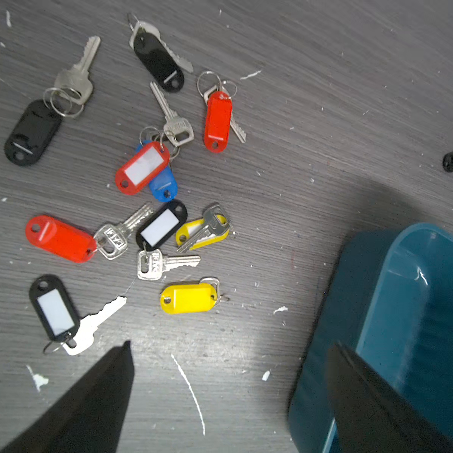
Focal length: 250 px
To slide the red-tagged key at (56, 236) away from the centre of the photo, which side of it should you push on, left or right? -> right
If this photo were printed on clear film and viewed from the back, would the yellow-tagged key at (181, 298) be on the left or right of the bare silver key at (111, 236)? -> left
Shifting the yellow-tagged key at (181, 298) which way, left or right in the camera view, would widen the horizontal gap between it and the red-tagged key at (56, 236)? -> right
